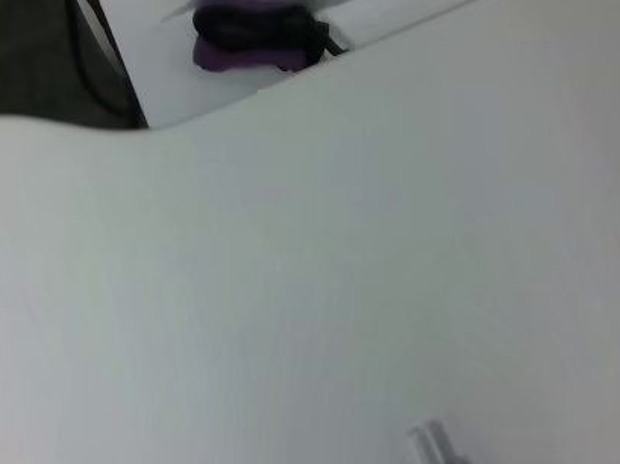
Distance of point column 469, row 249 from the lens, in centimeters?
25.2
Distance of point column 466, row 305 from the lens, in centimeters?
25.0
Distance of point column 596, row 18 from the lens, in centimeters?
26.1
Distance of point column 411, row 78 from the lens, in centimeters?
25.9
